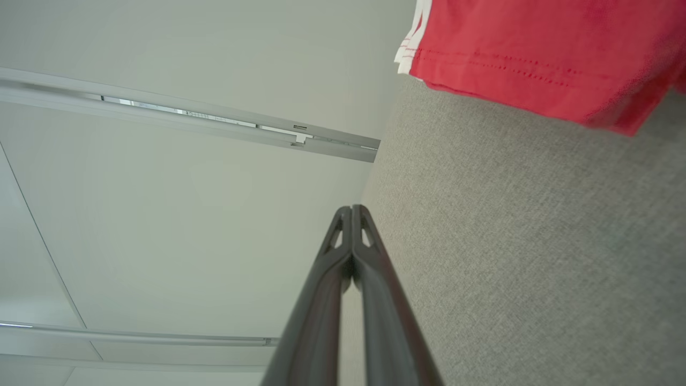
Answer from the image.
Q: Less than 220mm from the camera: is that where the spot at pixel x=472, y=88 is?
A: Yes.
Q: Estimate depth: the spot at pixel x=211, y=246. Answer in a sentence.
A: The distance between the camera and the spot at pixel x=211, y=246 comes out to 803mm.
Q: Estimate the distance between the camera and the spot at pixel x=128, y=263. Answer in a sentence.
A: The distance from the camera to the spot at pixel x=128, y=263 is 812mm.
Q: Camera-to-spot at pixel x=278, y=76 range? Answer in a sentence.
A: The spot at pixel x=278, y=76 is at a depth of 572mm.
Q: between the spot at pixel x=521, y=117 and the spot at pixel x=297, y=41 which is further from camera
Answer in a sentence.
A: When the spot at pixel x=521, y=117 and the spot at pixel x=297, y=41 are compared by camera distance, the farther is the spot at pixel x=297, y=41.
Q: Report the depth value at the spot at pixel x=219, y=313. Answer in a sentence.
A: In this image, the depth of the spot at pixel x=219, y=313 is roughly 981mm.
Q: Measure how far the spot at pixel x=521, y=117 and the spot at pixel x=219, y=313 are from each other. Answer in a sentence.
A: The Euclidean distance from the spot at pixel x=521, y=117 to the spot at pixel x=219, y=313 measures 1120mm.
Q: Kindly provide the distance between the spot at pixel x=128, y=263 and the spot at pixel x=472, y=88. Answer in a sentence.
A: A straight line from the spot at pixel x=128, y=263 to the spot at pixel x=472, y=88 would be 1042mm long.
